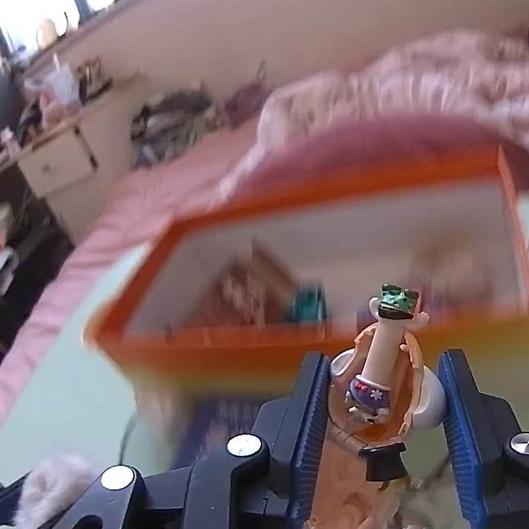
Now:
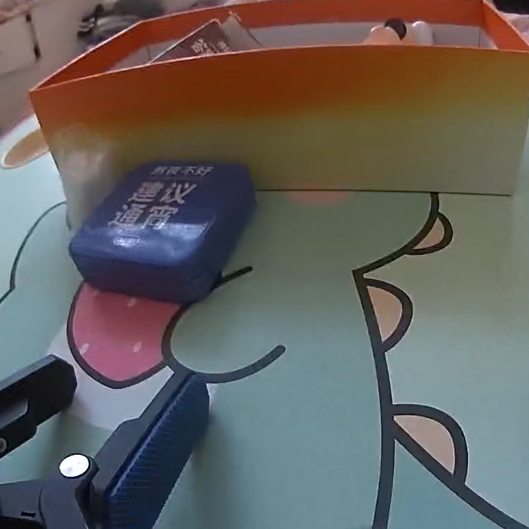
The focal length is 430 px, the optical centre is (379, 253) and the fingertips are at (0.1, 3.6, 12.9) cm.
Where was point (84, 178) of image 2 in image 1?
[160, 422]
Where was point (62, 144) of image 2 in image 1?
[136, 384]
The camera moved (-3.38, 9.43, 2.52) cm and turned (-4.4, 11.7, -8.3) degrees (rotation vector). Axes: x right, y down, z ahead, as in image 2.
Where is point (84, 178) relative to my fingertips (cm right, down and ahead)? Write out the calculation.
In image 1: (160, 422)
Lens distortion: too large to triangulate
Depth ≈ 18.5 cm
Right of the camera ≈ -15.5 cm
Down from the camera ≈ -4.0 cm
Offset = (right, down, depth) − fingertips = (-15.5, -4.0, 18.5) − (0.1, 3.6, 12.9) = (-15.6, -7.6, 5.6) cm
Would the fingertips close on that exact spot? no
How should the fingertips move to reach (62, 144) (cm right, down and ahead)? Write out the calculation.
In image 1: (136, 384)
Lens distortion: too large to triangulate
Depth ≈ 18.2 cm
Right of the camera ≈ -17.3 cm
Down from the camera ≈ -6.0 cm
Offset = (right, down, depth) − fingertips = (-17.3, -6.0, 18.2) − (0.1, 3.6, 12.9) = (-17.4, -9.6, 5.3) cm
Would the fingertips close on that exact spot? no
